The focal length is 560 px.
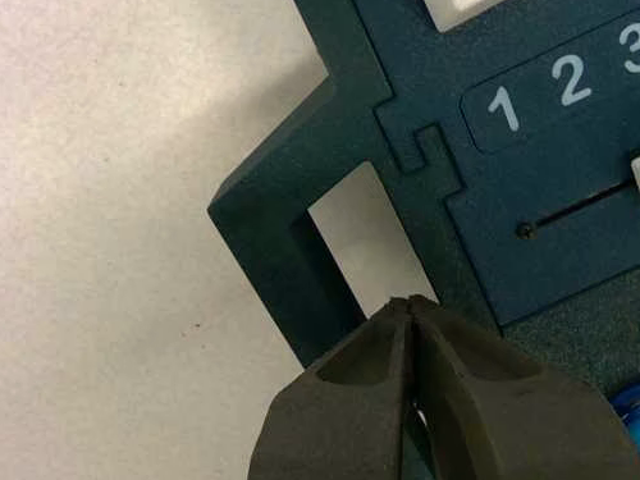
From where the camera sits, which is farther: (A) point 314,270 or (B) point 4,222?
(B) point 4,222

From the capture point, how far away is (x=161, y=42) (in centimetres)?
19.4

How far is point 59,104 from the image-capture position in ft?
0.659

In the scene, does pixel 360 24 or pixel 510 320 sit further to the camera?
pixel 510 320

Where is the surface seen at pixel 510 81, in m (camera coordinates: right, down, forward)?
(0.040, -0.034, 0.113)

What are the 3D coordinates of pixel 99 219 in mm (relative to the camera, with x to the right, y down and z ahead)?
(-82, -8, 216)

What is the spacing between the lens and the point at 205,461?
25.9 centimetres

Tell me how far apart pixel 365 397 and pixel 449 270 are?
0.176ft

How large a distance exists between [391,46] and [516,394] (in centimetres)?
7.0

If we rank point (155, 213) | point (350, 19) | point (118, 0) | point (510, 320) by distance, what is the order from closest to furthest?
point (350, 19) → point (510, 320) → point (118, 0) → point (155, 213)

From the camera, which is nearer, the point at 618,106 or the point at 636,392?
the point at 618,106

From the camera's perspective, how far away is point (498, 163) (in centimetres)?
11.9

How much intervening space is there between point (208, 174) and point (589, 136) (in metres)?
0.138

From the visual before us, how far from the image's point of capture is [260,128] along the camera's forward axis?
205 millimetres

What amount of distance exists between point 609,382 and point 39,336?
0.210 meters

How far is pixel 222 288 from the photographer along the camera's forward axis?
22.7 cm

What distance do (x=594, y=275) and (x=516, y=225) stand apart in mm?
25

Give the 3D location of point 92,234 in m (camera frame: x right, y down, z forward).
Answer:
(-0.085, -0.002, 0.219)

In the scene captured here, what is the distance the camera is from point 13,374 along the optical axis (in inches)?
9.45

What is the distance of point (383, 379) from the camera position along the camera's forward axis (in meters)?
0.090

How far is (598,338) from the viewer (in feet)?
0.450

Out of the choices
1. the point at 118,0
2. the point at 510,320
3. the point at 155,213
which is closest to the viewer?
the point at 510,320

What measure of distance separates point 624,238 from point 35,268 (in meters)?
0.206
